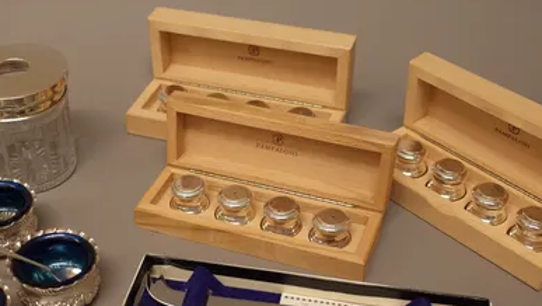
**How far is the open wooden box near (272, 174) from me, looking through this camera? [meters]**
Maybe 0.943 meters.

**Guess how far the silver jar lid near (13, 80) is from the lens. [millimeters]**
About 931 millimeters from the camera.

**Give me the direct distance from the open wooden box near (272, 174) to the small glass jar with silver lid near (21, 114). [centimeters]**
About 18.3 centimeters apart.

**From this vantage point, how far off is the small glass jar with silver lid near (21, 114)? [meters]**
That's 0.928 meters.

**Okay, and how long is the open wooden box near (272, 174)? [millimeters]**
I make the open wooden box near (272, 174) about 156 millimeters.

